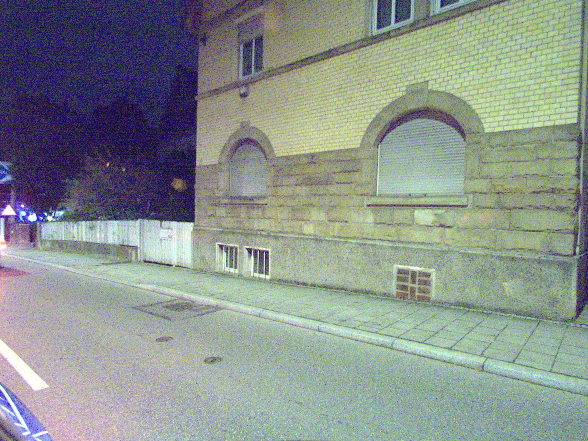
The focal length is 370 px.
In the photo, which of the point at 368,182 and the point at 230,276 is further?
the point at 230,276

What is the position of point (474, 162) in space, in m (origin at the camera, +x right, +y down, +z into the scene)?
(2.85, -0.88, 5.72)

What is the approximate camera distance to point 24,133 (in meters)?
30.0

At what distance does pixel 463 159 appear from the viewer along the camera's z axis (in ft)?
19.9

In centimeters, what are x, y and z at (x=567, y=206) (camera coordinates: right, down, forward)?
(372, -18, 492)

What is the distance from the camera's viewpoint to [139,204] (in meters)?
18.3

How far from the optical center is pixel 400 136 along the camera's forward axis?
22.4 ft

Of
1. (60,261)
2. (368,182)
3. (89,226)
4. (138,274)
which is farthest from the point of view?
(89,226)

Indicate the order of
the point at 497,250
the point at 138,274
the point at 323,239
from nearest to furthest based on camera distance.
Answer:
1. the point at 497,250
2. the point at 323,239
3. the point at 138,274

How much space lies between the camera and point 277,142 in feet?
28.6

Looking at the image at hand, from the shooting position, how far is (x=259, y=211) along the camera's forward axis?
29.8 feet

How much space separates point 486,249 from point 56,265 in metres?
13.7

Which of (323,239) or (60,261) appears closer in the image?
(323,239)

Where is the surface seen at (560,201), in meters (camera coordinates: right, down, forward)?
(3.70, -0.26, 5.01)

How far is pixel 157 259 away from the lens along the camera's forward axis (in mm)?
12666

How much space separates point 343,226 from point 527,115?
11.8 feet

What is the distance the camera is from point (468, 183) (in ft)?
19.3

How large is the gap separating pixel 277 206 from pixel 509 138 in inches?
195

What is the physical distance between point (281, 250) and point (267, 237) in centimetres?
53

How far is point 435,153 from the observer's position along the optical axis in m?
6.36

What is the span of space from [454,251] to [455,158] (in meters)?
1.53

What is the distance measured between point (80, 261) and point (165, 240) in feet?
15.7

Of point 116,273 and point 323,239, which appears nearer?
point 323,239
